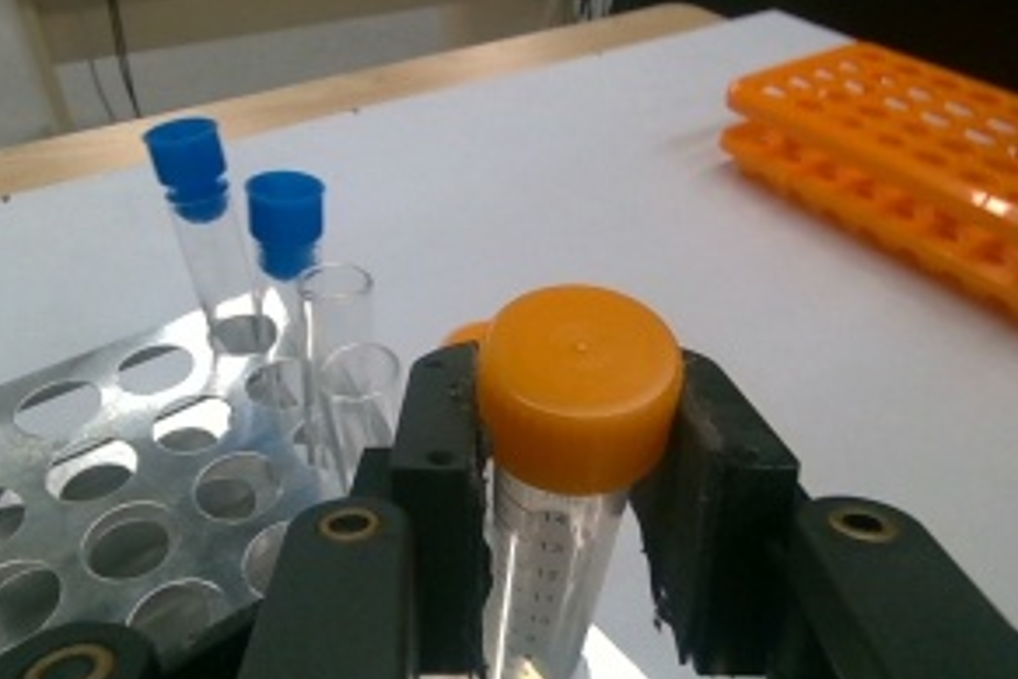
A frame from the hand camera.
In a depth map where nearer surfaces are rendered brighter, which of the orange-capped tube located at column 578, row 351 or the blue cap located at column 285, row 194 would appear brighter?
the orange-capped tube
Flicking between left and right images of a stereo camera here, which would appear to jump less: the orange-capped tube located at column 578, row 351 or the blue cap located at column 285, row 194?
the blue cap
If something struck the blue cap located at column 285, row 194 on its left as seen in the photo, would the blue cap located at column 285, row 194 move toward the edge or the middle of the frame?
the middle
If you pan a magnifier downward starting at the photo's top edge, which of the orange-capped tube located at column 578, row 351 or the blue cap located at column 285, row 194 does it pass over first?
the blue cap
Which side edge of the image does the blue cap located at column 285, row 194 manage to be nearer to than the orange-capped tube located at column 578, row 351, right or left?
left
